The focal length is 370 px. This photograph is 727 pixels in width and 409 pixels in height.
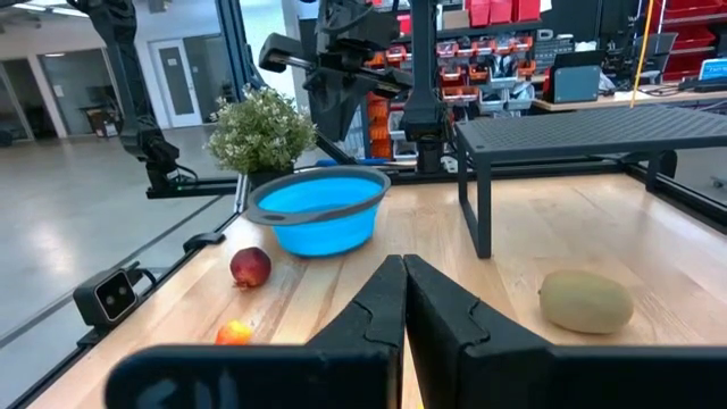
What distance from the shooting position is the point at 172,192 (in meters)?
0.830

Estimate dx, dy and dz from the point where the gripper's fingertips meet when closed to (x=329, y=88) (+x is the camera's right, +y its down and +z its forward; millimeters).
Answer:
(-50, -150, 301)

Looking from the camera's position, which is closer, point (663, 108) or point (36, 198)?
point (663, 108)

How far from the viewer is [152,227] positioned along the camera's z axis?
2980 millimetres

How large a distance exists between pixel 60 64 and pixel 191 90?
1603mm

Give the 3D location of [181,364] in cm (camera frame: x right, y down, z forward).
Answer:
(-1.8, 1.5, 3.5)

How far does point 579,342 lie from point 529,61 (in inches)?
89.74

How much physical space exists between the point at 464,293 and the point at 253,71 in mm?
732

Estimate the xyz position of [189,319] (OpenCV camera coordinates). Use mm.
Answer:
(-191, 123, 395)

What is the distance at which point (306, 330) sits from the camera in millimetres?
361

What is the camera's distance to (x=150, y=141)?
0.777 meters

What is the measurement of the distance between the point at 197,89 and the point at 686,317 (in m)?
5.100

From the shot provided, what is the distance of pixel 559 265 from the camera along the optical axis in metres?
0.425

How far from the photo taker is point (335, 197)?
621mm

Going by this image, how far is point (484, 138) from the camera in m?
0.468

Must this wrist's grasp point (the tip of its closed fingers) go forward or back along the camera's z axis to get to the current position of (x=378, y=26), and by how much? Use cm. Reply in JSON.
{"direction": "forward", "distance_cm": 27.1}

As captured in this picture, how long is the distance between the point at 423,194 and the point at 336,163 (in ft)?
0.665

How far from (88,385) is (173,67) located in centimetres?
501.6

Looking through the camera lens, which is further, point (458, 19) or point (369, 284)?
point (458, 19)

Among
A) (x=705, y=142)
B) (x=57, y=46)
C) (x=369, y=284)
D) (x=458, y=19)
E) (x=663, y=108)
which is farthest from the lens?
(x=57, y=46)

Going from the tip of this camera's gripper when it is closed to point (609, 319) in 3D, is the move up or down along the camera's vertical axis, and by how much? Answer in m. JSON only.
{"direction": "down", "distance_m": 0.076}

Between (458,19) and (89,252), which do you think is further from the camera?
(89,252)

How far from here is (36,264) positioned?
2515 mm

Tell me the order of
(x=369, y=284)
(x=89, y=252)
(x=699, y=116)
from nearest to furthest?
1. (x=369, y=284)
2. (x=699, y=116)
3. (x=89, y=252)

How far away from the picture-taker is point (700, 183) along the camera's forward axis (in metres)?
2.702

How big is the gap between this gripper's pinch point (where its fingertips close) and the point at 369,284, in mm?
28

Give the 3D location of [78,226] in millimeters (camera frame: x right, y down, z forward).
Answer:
(-2488, 180, 3155)
